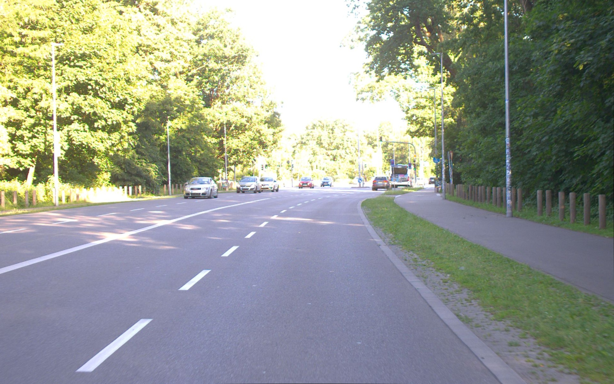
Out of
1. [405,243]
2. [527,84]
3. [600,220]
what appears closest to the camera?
[405,243]

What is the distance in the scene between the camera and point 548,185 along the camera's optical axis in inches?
1519

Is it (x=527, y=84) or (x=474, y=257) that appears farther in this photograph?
(x=527, y=84)

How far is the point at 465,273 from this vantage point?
55.7ft

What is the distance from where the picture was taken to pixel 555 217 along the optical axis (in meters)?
32.6

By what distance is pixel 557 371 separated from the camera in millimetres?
8736

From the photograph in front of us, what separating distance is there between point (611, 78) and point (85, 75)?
39.3 meters

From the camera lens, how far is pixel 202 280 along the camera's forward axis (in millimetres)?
16330

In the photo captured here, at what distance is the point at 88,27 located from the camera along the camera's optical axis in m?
62.0

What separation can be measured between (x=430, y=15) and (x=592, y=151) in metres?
37.5

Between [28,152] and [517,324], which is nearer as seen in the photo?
[517,324]

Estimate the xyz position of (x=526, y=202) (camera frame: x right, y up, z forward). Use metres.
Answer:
(7.68, -0.50, 37.90)

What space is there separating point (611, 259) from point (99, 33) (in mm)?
47981

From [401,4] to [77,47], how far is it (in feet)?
61.5

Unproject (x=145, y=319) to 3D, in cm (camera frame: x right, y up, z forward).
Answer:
(-171, -140, 1176)

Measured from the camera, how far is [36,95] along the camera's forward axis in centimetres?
6053

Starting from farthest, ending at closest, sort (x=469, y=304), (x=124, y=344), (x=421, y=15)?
(x=421, y=15) > (x=469, y=304) > (x=124, y=344)

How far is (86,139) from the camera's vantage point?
60832 millimetres

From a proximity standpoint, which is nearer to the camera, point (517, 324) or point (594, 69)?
point (517, 324)

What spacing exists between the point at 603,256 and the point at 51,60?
44.1 m

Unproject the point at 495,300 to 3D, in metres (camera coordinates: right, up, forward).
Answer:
(2.32, -1.35, 13.29)

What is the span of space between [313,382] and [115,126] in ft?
179

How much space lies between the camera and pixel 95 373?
8.54m
